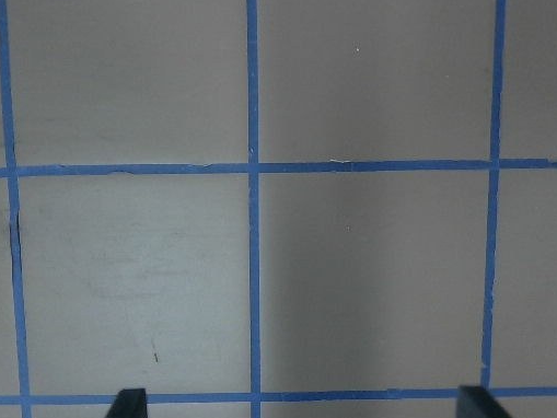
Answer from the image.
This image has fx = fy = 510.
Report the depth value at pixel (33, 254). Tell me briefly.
Maybe 50.3 cm.
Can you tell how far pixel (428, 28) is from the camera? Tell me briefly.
49.8 cm.
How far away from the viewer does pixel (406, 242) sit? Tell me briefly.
The depth is 51.7 cm.
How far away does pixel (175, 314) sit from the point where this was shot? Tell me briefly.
Looks like 51.4 cm.
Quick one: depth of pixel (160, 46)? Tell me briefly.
About 49.0 cm from the camera.
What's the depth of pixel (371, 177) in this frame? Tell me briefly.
It's 50.9 cm away.
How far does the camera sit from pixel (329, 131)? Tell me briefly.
Somewhere near 50.3 cm.
